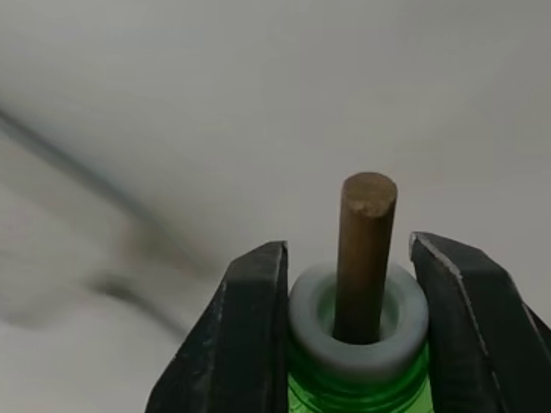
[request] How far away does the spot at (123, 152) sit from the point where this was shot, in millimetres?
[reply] 230
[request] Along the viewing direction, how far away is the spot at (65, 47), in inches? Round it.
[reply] 8
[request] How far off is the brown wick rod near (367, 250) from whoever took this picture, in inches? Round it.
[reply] 3
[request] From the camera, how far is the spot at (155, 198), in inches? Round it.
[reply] 10
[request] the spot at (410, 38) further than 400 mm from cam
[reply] nope
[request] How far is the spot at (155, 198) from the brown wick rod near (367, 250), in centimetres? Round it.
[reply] 18
